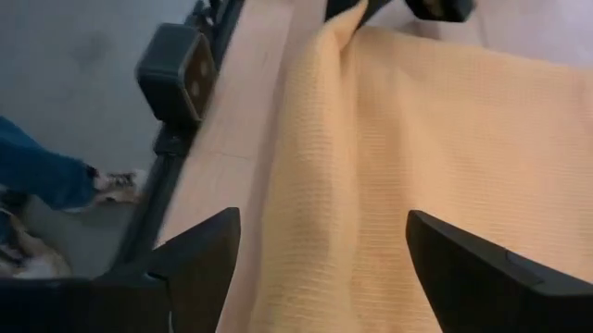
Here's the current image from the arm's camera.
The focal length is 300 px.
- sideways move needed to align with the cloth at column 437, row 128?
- right by 9.9 cm
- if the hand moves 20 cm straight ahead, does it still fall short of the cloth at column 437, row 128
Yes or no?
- no
